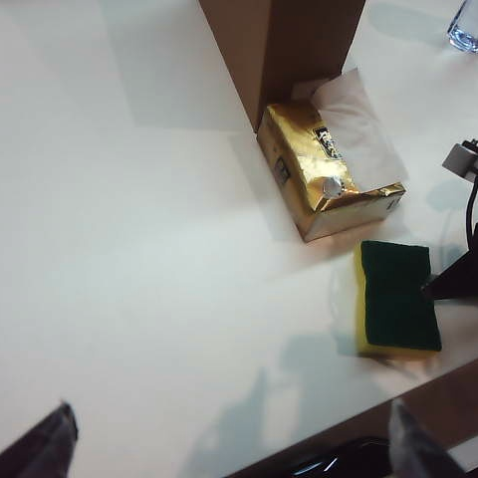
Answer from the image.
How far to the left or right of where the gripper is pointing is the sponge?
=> Close to 4.5 inches right.
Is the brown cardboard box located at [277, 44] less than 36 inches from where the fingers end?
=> Yes.
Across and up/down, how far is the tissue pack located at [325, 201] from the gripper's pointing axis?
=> The sideways and vertical offset from the gripper's axis to the tissue pack located at [325, 201] is 2.1 inches right and 3.6 inches down.
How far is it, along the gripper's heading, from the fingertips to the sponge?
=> Around 9.9 inches to go.
